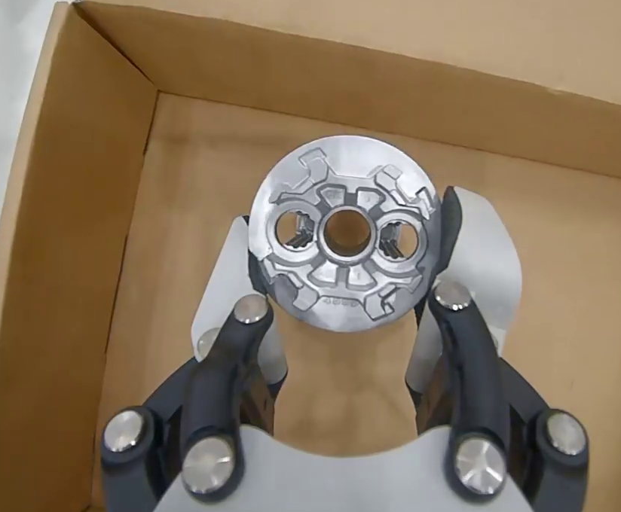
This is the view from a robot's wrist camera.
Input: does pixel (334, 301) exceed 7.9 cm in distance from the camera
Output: yep
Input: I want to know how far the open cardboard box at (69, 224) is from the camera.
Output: 14.5 cm
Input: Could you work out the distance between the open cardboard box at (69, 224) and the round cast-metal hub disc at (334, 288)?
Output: 10.4 cm
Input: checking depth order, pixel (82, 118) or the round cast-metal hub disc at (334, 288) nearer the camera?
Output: the round cast-metal hub disc at (334, 288)
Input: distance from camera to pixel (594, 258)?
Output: 18.5 cm
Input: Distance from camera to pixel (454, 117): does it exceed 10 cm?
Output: yep
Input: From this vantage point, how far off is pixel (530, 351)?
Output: 19.3 cm
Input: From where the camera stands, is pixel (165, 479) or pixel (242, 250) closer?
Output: pixel (165, 479)
